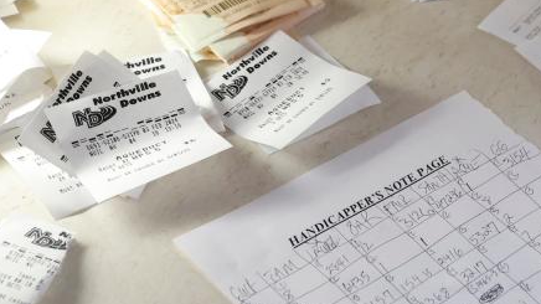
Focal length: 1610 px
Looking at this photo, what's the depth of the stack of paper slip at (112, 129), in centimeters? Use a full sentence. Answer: Relative to the camera, the stack of paper slip at (112, 129) sits at a depth of 92.5 centimeters.
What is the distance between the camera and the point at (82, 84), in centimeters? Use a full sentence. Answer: The estimated depth of the point at (82, 84) from the camera is 93.4 centimeters.
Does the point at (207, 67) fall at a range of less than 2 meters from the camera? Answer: Yep
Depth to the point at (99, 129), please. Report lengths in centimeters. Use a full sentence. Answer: Seen from the camera, the point at (99, 129) lies at a depth of 92.2 centimeters.
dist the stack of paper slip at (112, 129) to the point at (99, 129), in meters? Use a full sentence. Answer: The 3D distance between the stack of paper slip at (112, 129) and the point at (99, 129) comes to 0.007 meters.
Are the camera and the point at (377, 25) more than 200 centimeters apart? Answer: Nope
